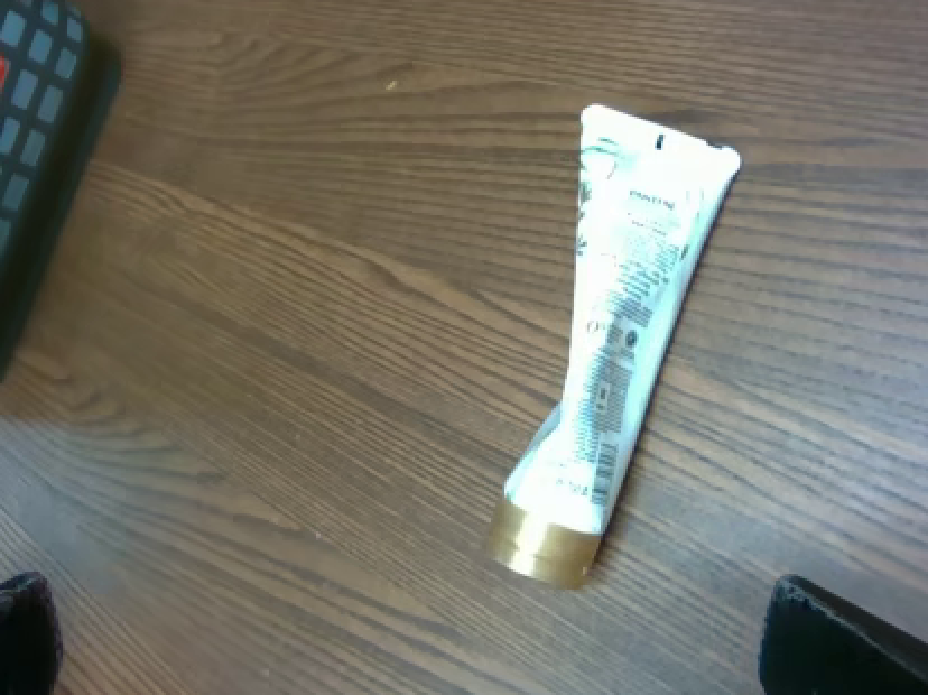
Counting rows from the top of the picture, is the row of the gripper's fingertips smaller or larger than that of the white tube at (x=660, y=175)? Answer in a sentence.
The row number is larger for the gripper's fingertips.

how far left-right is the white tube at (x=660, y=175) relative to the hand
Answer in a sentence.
The side-to-side move that centers the gripper on the white tube at (x=660, y=175) is 10.9 cm to the right.

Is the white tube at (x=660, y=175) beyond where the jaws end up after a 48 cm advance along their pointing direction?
No.

